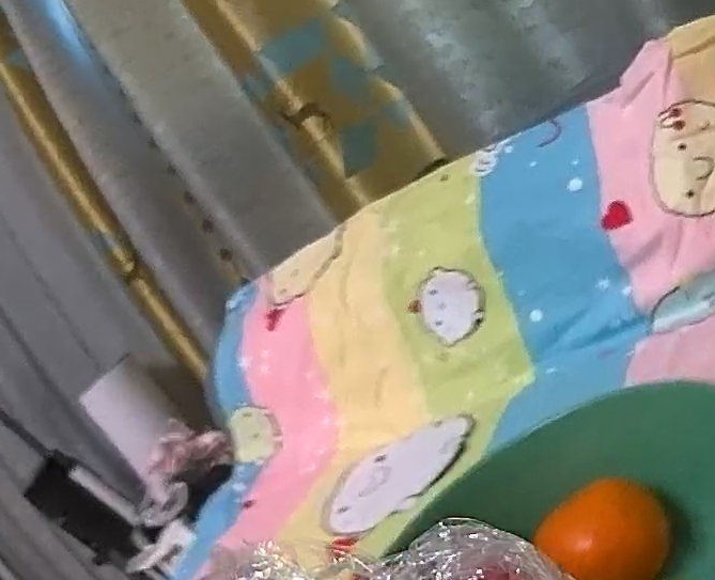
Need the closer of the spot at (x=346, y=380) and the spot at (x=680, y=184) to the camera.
the spot at (x=680, y=184)

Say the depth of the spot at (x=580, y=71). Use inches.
36.5 inches

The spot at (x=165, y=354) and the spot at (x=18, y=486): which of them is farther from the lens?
the spot at (x=18, y=486)

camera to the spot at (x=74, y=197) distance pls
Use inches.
55.1 inches

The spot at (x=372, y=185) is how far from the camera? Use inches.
43.7 inches

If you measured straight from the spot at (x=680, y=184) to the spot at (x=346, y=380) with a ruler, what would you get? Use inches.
16.3 inches

